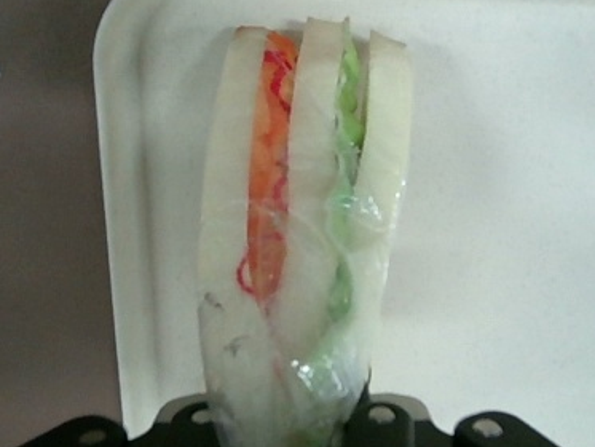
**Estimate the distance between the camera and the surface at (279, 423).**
Depth: 4.4 inches.

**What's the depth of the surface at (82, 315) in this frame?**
9.3 inches from the camera.

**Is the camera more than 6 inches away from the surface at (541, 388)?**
yes

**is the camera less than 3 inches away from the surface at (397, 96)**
no

